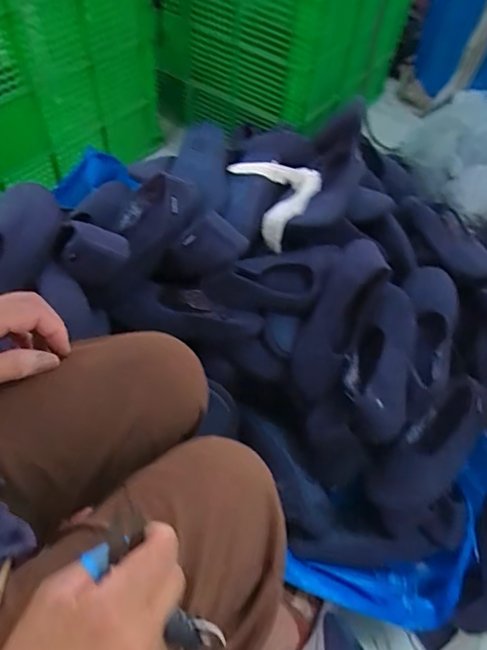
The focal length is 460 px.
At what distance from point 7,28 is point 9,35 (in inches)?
1.16

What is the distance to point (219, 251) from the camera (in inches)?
26.94

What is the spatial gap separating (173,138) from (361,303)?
0.888 meters

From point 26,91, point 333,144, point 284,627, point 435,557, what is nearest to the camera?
point 284,627

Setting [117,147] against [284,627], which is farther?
[117,147]

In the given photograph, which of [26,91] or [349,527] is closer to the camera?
[349,527]

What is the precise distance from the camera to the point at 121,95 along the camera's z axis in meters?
1.157

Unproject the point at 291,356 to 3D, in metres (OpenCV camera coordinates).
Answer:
(0.077, 0.050, 0.724)

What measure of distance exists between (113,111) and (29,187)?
627 mm

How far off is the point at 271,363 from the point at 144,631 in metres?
0.513

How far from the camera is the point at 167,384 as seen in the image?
40.5cm

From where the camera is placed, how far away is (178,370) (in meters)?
0.411

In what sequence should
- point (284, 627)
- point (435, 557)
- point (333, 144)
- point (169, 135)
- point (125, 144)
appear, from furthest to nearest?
point (169, 135)
point (125, 144)
point (333, 144)
point (435, 557)
point (284, 627)

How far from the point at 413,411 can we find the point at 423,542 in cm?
19.8

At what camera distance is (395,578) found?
73.0cm

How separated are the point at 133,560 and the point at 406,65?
1.899 m

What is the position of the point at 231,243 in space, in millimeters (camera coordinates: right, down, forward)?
(-18, -120, 678)

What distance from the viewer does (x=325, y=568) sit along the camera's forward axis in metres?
0.697

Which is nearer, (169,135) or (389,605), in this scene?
(389,605)

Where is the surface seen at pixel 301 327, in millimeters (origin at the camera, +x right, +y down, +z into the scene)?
(93, 4, 737)

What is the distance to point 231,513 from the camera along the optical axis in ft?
1.096

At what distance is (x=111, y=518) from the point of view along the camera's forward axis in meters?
0.323

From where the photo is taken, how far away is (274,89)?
1.205m
